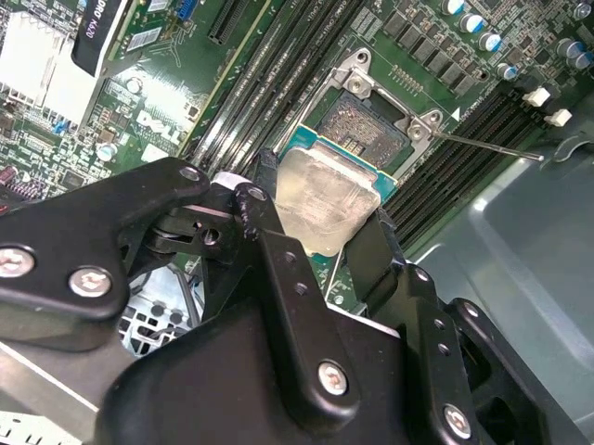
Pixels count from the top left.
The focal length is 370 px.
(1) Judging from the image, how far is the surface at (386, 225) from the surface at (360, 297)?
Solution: 3.0 centimetres
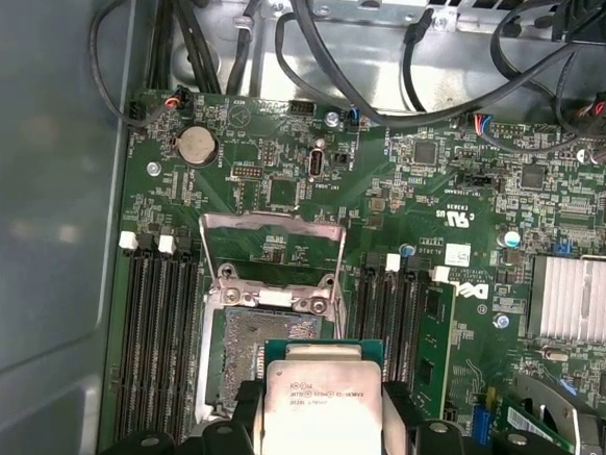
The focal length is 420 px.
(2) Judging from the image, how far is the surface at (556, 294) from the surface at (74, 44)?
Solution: 25.4 centimetres
